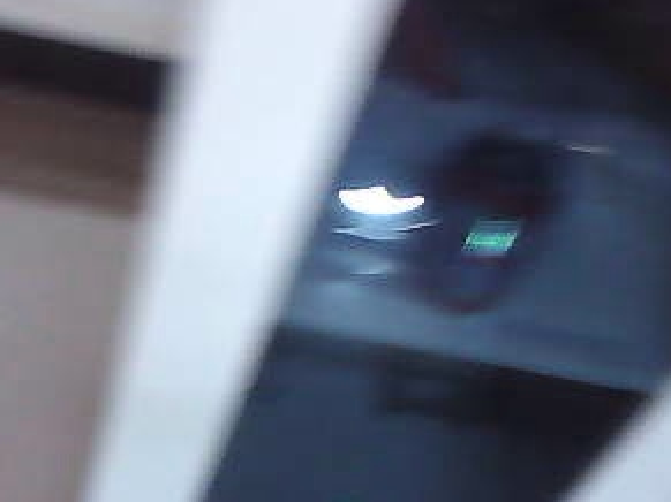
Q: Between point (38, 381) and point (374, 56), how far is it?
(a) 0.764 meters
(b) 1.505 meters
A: a
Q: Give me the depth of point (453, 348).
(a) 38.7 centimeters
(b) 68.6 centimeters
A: b
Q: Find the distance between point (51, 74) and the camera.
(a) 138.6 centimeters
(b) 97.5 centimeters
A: a
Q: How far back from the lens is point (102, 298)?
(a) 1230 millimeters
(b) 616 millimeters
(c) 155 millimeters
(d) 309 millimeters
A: a
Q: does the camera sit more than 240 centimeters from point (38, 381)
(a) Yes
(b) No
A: b
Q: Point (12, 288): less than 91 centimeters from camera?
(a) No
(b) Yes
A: a
